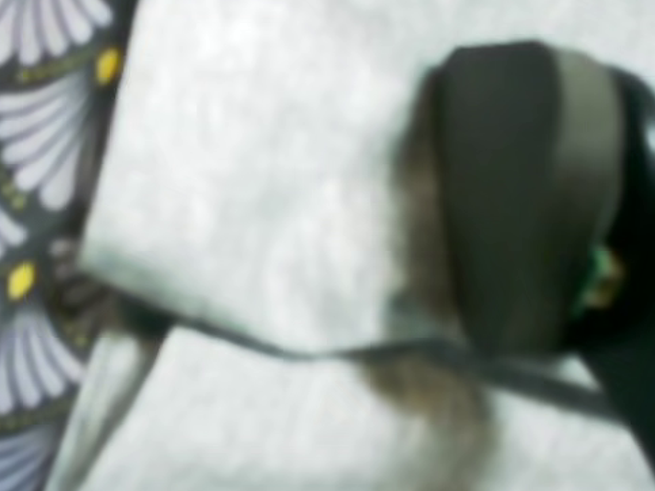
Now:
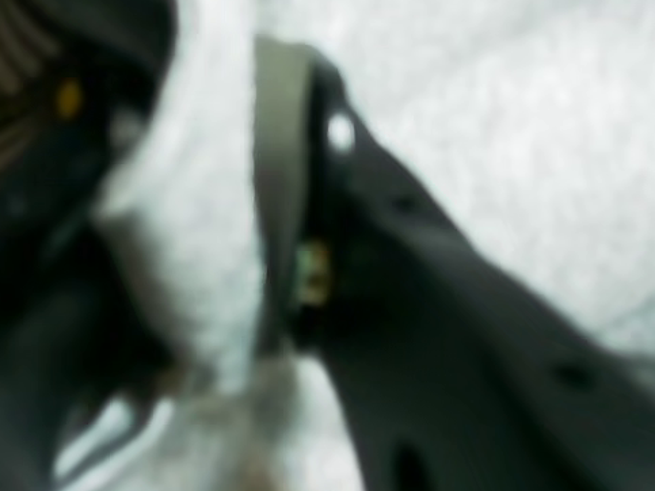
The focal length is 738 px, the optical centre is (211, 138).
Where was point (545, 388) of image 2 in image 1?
on the gripper
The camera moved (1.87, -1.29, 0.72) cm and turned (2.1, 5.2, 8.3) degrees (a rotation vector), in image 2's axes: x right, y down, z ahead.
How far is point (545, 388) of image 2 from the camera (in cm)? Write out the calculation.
In image 1: it moves with the camera, so can't triangulate
Depth by eye ≈ 6.1 cm
